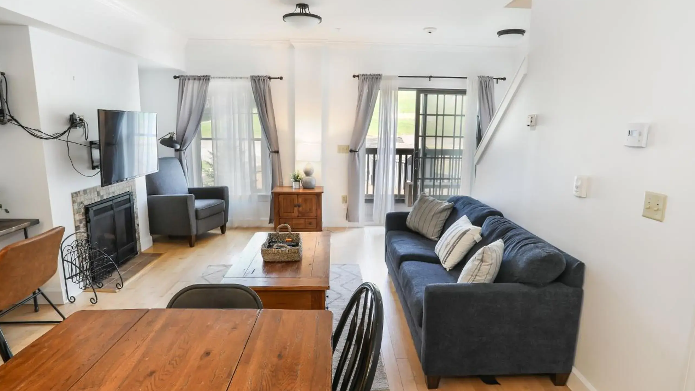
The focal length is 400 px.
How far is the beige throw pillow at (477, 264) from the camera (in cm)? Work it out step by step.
Edge pixels: (457, 282), (502, 241)
True span ~ 36.1 cm
Span in pixels = sqrt((502 - 457)**2 + (282 - 241)**2) = 61 px
Depth = focal length * true span / span in pixels = 400 * 36.1 / 61 = 236.7 cm
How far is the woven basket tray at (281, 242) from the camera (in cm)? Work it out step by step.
Edge pixels: (260, 247), (302, 247)
True span ~ 29.3 cm
Span in pixels = 302 - 260 = 42 px
Depth = focal length * true span / span in pixels = 400 * 29.3 / 42 = 279.0 cm
